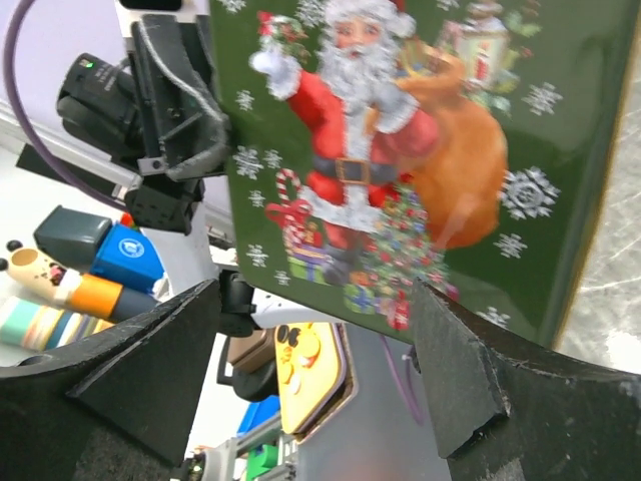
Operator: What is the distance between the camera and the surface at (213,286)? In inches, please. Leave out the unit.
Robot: 5.5
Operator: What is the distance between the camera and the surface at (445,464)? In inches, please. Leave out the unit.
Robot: 4.1
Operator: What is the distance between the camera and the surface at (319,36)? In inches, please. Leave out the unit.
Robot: 6.0
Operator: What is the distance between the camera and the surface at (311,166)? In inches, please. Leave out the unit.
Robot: 7.0
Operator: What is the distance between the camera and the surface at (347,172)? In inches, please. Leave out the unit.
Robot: 6.6
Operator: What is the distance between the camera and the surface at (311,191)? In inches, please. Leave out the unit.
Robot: 7.2
